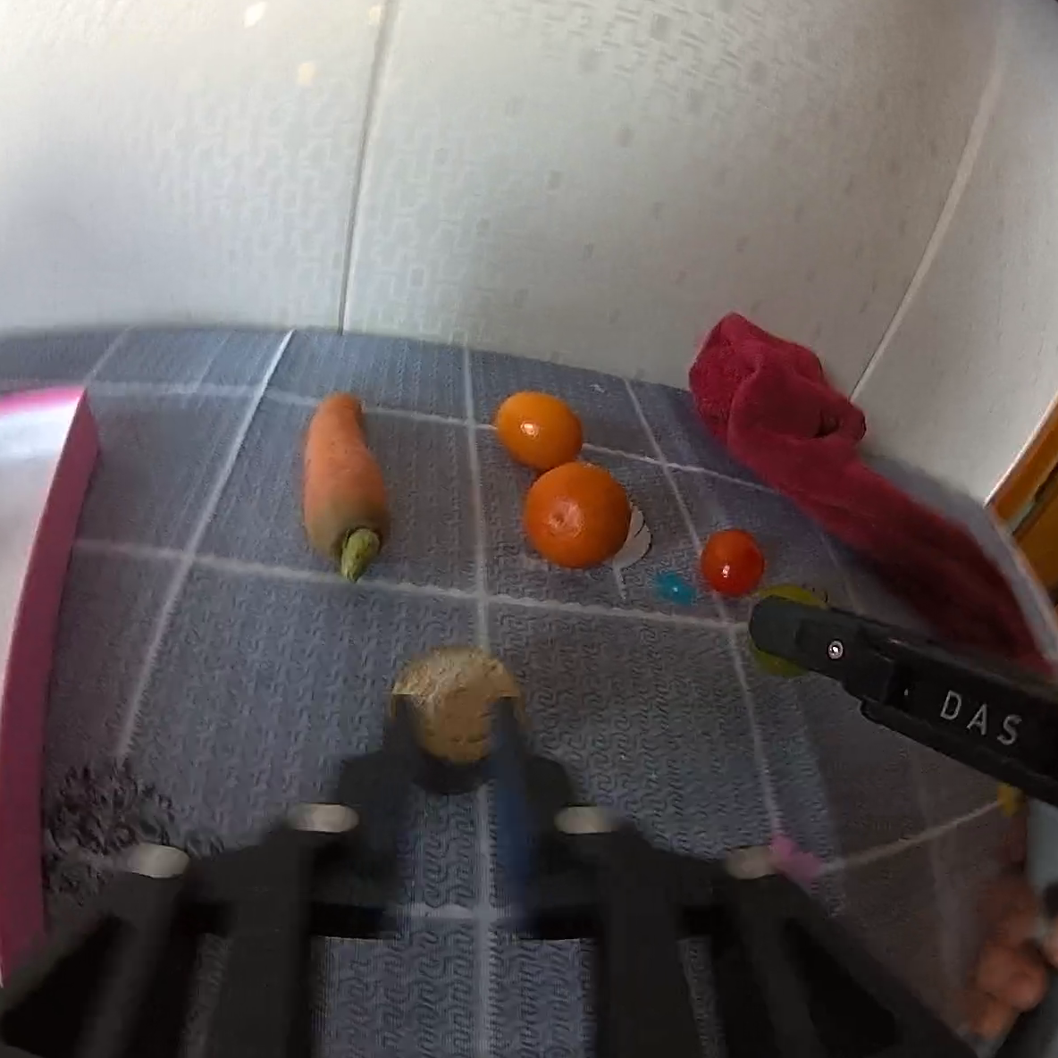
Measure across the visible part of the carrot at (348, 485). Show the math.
Physical size ≈ 2.8 cm
Opposite edges: (303, 491), (383, 482)
Size in pixels = √((383 − 303)² + (491 − 482)²) = 81 px
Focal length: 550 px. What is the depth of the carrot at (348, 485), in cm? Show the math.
Depth = focal length × physical size ÷ size in pixels = 550 × 2.8 ÷ 81 = 19.0 cm
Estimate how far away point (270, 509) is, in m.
0.200
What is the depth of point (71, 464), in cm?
16.8
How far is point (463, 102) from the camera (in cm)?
20.6
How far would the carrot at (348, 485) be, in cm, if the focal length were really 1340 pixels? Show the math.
Depth = focal length × physical size ÷ size in pixels = 1340 × 2.8 ÷ 81 = 46.3 cm
